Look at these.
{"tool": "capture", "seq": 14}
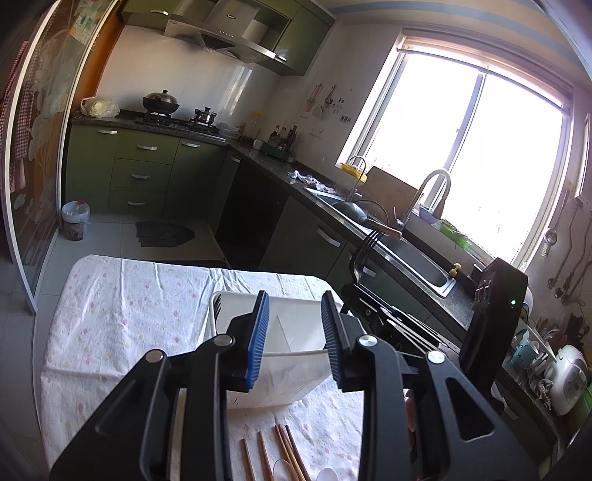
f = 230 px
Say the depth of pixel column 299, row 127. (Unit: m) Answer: About 1.85 metres.
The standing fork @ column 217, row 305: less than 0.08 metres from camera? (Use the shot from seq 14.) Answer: No
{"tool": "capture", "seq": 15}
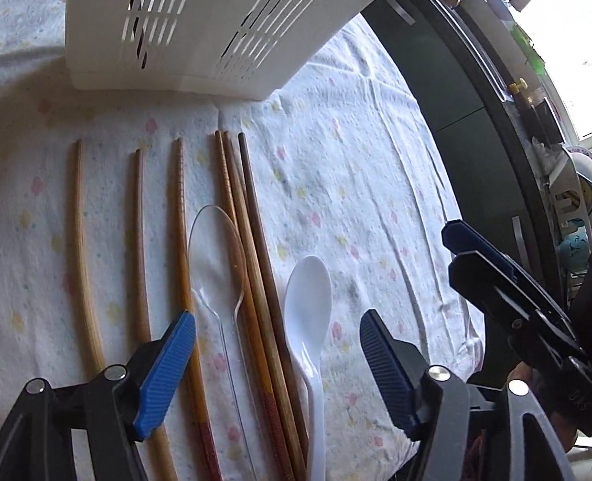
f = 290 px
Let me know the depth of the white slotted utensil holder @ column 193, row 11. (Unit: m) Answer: Somewhere near 0.09 metres.
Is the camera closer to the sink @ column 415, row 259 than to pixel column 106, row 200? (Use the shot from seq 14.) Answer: Yes
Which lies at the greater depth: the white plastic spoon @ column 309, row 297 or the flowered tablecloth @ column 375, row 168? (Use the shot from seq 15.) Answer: It would be the flowered tablecloth.
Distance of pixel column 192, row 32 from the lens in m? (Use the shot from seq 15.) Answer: Approximately 0.11 metres.
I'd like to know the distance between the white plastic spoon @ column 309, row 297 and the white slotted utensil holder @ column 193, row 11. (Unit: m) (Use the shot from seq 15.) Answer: My estimate is 0.16 metres.
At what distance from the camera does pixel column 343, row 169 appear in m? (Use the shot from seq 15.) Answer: That's 0.22 metres.
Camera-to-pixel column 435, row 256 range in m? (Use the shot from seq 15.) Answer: 0.26 metres, roughly.
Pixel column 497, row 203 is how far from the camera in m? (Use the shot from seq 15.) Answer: Its depth is about 0.53 metres.
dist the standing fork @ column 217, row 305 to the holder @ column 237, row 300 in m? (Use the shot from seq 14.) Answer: ~0.02 metres
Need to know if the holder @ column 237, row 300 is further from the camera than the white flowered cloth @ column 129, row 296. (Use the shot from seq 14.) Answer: No
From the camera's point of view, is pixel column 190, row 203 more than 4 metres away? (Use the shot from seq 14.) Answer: No
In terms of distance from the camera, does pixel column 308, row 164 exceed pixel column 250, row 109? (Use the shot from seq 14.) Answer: No
